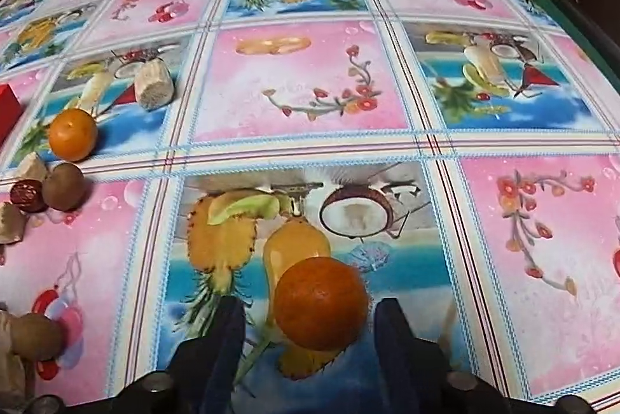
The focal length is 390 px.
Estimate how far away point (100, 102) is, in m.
0.245
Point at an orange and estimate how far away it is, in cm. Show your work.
Location: (320, 300)
Edges: (302, 347), (339, 261)
Apparent span = √((339 - 302)² + (347 - 261)²) = 94 px
Physical span ≈ 3.3 cm
Depth = focal length × physical span / apparent span = 390 × 3.3 / 94 = 13.7 cm
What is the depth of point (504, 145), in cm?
20.0
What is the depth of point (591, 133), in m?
0.205
